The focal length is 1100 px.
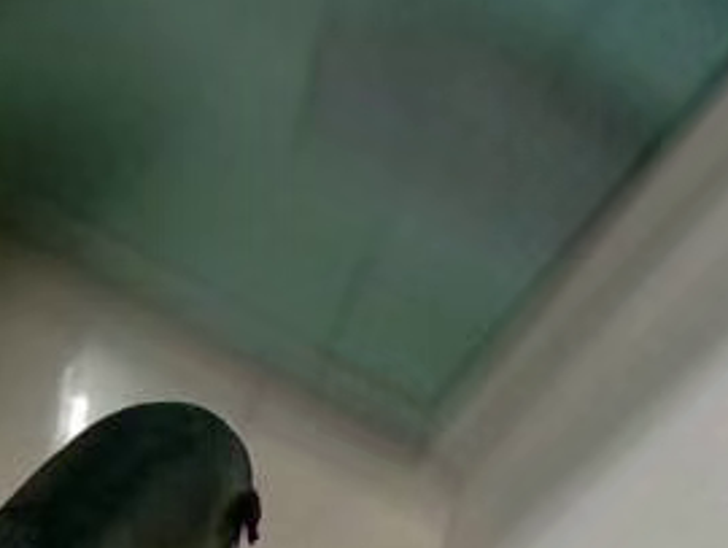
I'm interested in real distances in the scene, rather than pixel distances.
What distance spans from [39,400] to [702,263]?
51.9cm

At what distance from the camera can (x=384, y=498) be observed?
956mm

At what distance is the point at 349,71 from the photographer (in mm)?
881

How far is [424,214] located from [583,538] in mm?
308

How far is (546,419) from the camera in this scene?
91.4 cm

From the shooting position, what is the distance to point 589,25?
831 mm

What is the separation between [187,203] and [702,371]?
47.7cm

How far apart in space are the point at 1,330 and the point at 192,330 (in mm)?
155

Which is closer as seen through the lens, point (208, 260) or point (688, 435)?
point (688, 435)

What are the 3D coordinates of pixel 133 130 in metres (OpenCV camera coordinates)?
(-0.189, -0.117, 0.945)

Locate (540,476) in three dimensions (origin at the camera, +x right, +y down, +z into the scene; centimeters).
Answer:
(14.8, 16.9, 89.0)

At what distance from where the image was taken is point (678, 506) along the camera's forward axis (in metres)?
0.81

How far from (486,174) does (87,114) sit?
0.33 metres

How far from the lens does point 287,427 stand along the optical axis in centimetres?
94.4

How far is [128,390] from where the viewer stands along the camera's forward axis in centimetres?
89.9

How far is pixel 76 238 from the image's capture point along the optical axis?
957 mm

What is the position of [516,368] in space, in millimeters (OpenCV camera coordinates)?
(143, 88, 1003)

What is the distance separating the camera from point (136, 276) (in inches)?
37.91

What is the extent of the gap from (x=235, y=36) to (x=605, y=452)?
1.419 feet
